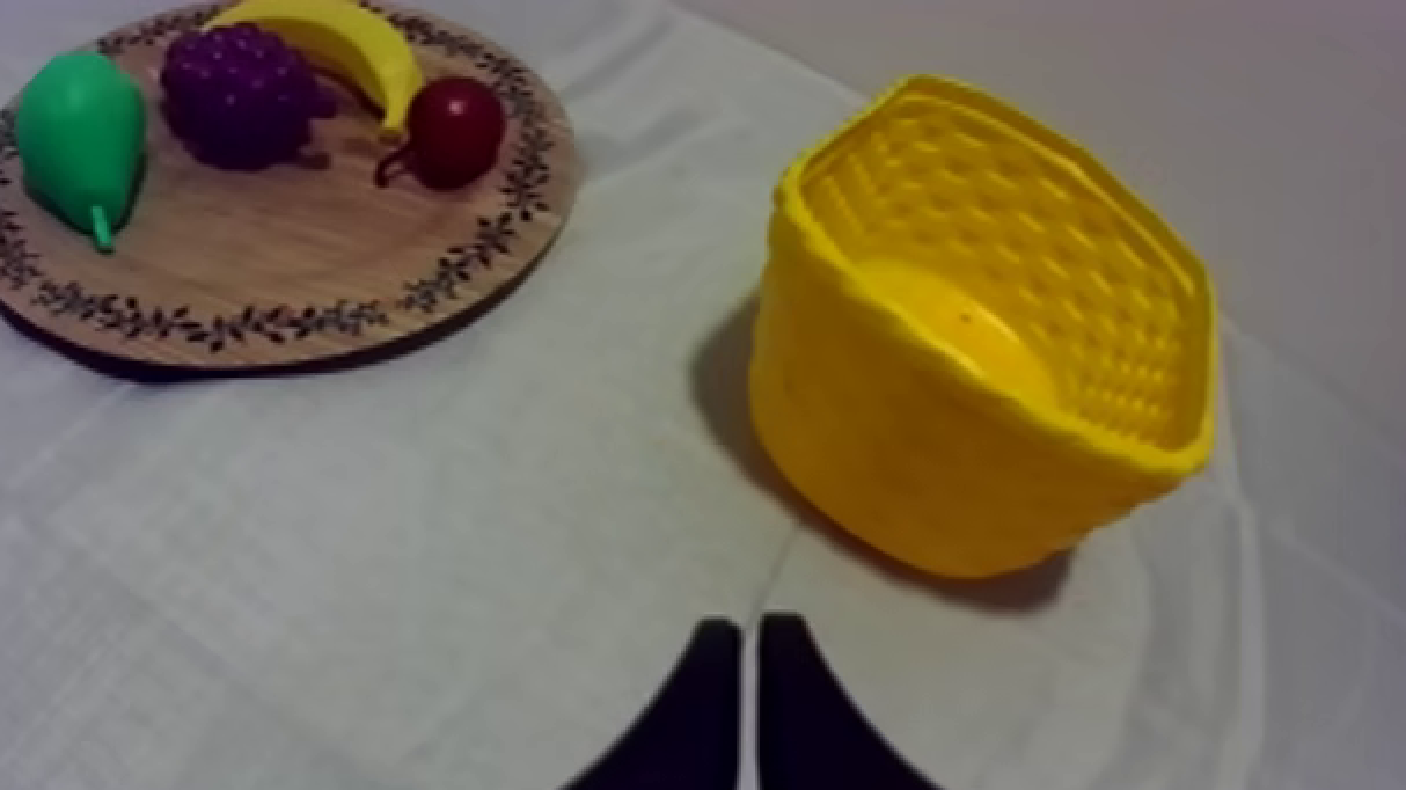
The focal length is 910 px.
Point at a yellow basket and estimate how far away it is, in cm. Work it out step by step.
Position in the image: (978, 464)
Edge pixels: (789, 166), (1132, 509)
Apparent size = √((1132 − 789)² + (509 − 166)²) = 485 px
Real size ≈ 16.5 cm
Depth = focal length × real size ÷ apparent size = 910 × 16.5 ÷ 485 = 31.0 cm
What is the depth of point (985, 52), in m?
0.554
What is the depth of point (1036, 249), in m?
0.447
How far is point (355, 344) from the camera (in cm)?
30.1
